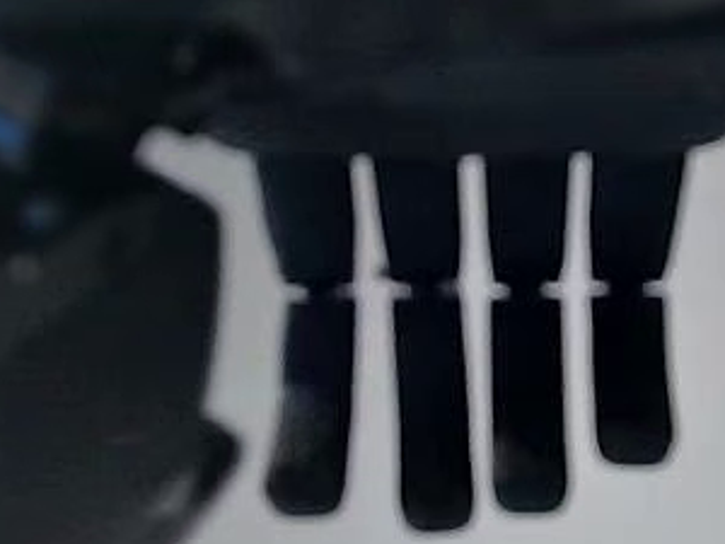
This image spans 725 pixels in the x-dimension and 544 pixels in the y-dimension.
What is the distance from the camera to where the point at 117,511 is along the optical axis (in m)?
0.084

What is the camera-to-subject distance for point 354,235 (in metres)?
0.118

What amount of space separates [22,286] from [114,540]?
3.6 centimetres

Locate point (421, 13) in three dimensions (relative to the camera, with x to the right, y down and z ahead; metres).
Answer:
(0.004, -0.018, 0.053)

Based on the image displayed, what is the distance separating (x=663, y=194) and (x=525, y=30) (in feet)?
0.193

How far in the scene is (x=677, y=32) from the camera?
0.169 feet

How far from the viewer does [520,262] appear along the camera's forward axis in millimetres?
113

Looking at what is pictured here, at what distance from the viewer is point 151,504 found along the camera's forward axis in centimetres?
8.6

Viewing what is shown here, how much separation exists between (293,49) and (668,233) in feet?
0.229

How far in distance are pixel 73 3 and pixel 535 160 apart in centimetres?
5.8

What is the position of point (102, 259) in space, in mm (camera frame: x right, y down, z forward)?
(-22, -1, 69)

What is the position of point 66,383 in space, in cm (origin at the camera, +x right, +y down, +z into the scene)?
(-2.6, 1.0, 7.2)

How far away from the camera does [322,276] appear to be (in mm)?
120

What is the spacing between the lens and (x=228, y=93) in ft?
0.220

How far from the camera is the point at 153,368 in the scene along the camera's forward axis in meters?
0.079

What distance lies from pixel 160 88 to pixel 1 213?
0.015 metres

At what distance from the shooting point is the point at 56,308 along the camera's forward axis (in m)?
0.068
